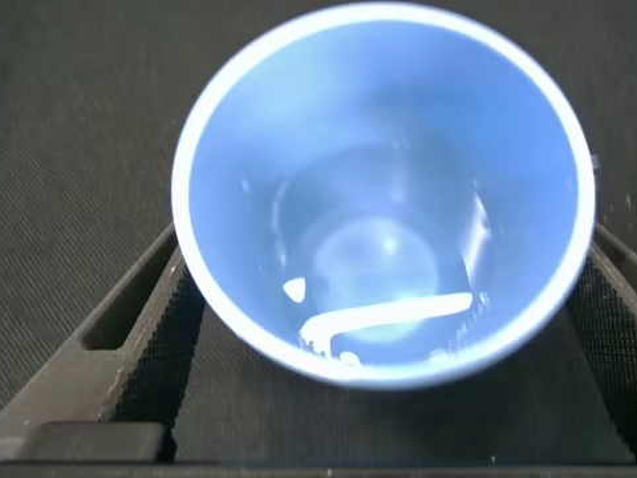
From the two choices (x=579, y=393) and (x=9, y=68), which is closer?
(x=579, y=393)

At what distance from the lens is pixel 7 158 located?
226mm

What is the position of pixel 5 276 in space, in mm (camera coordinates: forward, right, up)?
(202, -142, -17)

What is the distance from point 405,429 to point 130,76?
22.0cm

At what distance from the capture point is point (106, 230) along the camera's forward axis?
0.203 m

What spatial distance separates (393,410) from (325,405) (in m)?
0.026

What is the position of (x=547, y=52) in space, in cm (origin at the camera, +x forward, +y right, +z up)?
(20.7, 11.5, 9.3)

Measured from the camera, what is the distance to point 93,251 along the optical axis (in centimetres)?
20.0

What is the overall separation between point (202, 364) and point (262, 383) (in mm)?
26

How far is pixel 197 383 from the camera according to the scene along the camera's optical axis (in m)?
0.174

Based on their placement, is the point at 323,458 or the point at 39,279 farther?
the point at 39,279

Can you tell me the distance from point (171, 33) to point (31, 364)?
0.180m

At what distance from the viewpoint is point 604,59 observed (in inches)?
7.93

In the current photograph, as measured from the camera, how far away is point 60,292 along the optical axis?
195 millimetres

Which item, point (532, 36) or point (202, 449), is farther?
point (532, 36)

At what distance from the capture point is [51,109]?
0.233m

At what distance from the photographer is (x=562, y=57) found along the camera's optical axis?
204 millimetres
